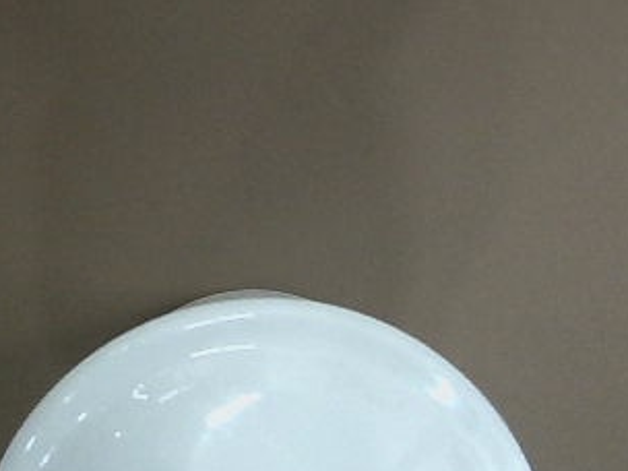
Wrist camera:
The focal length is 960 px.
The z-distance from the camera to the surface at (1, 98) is 29.3 centimeters.
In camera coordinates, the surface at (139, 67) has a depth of 29.6 centimeters.
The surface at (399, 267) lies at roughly 30.3 centimeters from the camera.
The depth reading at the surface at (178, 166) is 29.8 centimeters.
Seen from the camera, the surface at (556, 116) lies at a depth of 30.4 centimeters.
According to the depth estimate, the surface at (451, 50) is 30.1 centimeters from the camera.
